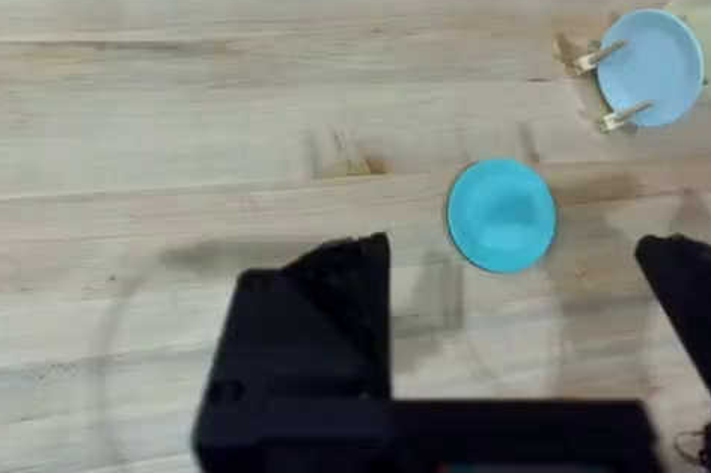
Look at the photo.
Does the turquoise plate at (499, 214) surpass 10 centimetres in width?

No.

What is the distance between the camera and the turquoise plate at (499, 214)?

It's roughly 0.327 metres from the lens.

